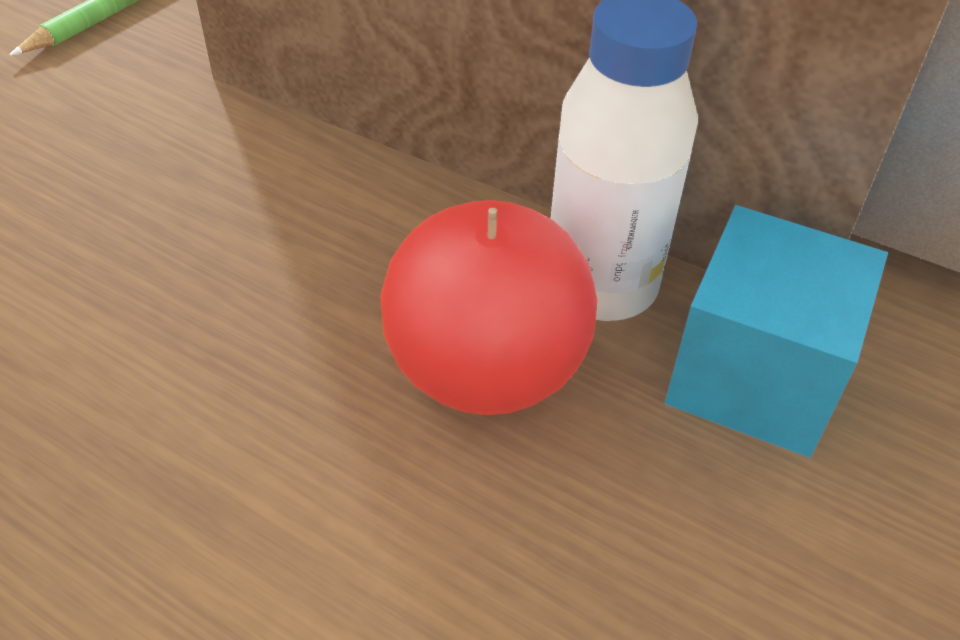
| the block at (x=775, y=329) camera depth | 29.5 cm |
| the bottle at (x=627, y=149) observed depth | 30.3 cm |
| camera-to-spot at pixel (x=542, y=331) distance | 29.2 cm |
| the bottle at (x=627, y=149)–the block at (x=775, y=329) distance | 6.9 cm |
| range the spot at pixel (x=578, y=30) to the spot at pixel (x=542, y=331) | 11.0 cm |
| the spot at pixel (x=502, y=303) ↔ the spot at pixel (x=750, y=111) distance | 10.8 cm |
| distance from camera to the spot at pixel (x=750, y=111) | 32.3 cm |
